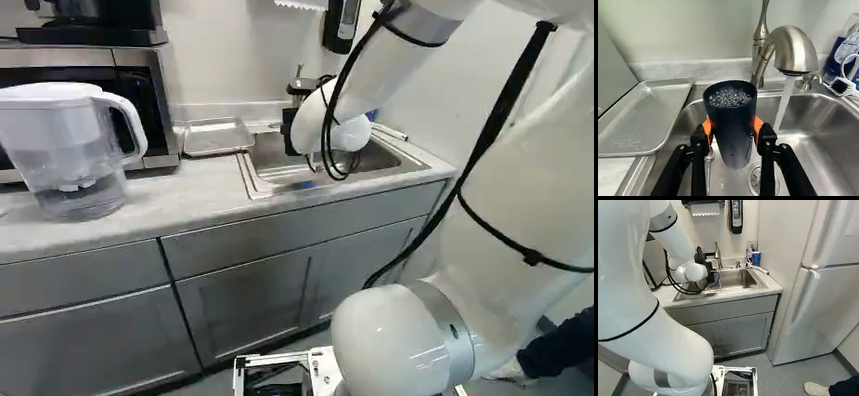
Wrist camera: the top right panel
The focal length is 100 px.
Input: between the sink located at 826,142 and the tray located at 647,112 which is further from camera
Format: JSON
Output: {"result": "sink"}
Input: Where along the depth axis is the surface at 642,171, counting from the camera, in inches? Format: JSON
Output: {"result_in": 7.6}
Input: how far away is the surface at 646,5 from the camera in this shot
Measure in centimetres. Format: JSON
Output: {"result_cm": 29.9}
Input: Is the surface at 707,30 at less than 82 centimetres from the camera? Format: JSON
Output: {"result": true}
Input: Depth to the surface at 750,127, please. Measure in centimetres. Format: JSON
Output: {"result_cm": 12.4}
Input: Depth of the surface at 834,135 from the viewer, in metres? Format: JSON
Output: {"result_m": 0.344}
